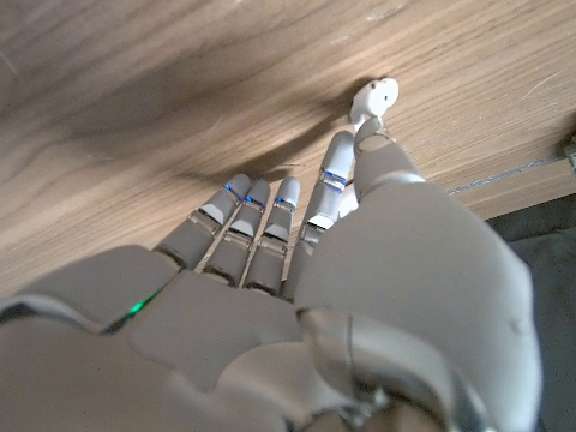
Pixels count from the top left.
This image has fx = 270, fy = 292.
Work out how much farther the white airpod located at (372,99) lies from the camera than pixel (97,52) does. Answer in a sentence.

The difference in camera distance, the white airpod located at (372,99) minus pixel (97,52), is 3.6 centimeters.

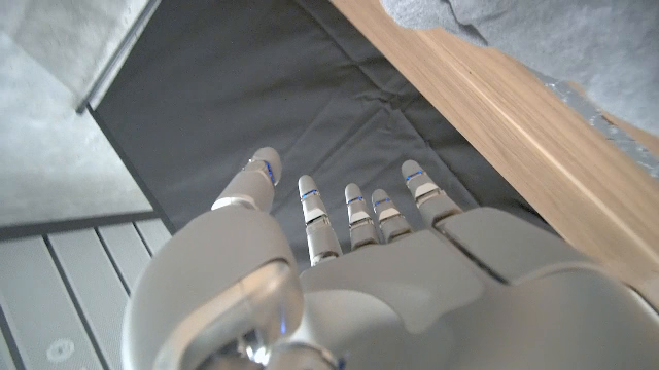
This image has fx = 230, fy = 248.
Work out how much farther pixel (172,180) lies from the camera than pixel (371,184) does. Answer in a sentence.

The difference in camera distance, pixel (172,180) minus pixel (371,184), is 20.7 centimeters.

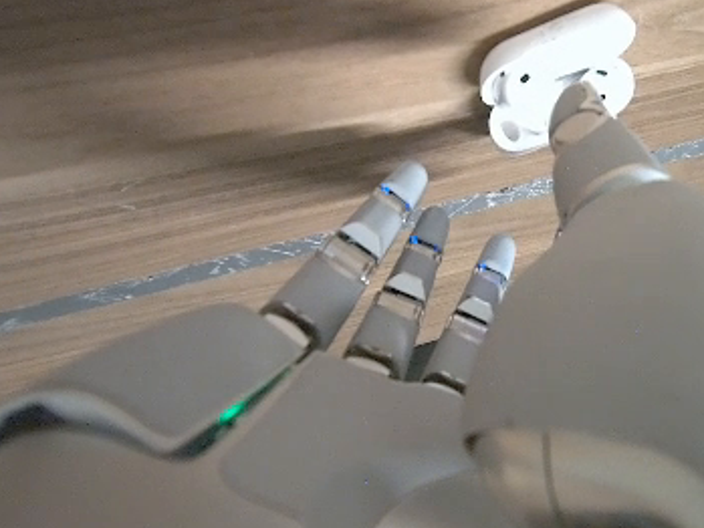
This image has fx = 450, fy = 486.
Work out how much farther pixel (487,206) lies from the camera than pixel (545,15) does. Answer in a sentence.

The difference in camera distance, pixel (487,206) minus pixel (545,15), is 11.0 centimeters.

